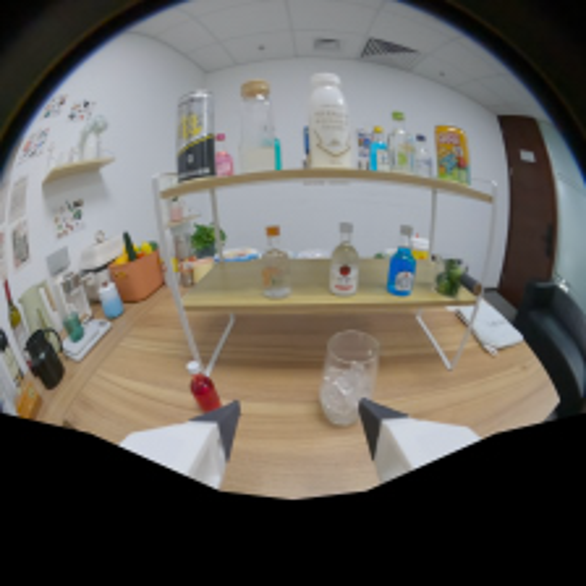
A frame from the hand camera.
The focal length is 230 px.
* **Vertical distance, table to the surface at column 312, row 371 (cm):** 0.0
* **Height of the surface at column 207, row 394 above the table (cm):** 5.2
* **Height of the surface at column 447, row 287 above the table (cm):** 17.7
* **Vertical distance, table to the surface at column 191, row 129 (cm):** 40.7
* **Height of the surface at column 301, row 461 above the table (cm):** 0.0
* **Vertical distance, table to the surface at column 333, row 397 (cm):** 7.3
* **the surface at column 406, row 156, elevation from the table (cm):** 35.5
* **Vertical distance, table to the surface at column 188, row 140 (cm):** 39.0
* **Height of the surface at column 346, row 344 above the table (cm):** 11.7
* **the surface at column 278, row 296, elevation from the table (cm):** 16.4
